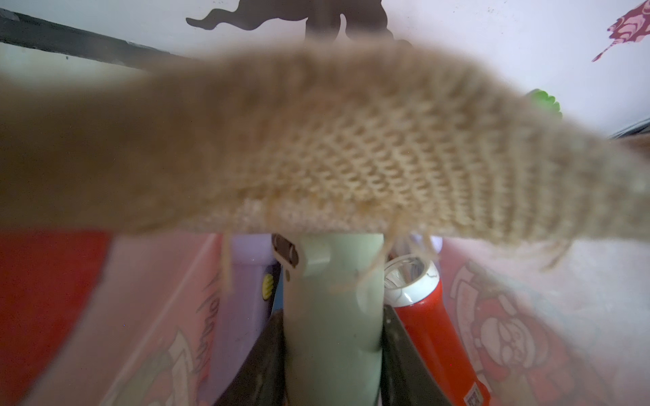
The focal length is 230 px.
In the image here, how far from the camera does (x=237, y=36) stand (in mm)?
238

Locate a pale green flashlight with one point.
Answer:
[333,305]

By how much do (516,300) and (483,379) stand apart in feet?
0.23

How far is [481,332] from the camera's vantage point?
188 mm

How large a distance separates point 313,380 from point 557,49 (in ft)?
1.33

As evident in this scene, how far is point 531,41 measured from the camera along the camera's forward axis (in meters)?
0.26

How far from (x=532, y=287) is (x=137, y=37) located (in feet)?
1.35

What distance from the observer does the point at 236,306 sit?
0.516ft

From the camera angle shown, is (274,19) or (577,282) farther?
(274,19)

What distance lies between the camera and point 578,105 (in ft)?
1.22

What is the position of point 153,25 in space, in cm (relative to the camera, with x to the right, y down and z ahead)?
(-17.5, -16.0, 22.8)

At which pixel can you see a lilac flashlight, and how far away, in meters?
(243, 301), 0.157 meters

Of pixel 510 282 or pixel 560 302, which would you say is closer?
pixel 560 302

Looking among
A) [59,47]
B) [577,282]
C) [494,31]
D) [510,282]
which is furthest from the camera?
[494,31]

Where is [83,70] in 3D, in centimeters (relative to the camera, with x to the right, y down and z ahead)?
(-22.2, -10.6, 20.6)

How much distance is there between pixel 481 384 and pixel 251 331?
17.8cm

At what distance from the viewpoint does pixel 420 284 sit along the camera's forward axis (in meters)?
0.16

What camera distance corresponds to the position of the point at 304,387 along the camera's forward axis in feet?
0.21

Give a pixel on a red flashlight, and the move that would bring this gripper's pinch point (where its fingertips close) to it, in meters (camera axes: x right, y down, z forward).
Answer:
[426, 316], offset (0.071, 0.032, 0.068)

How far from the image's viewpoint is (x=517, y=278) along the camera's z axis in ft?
0.54
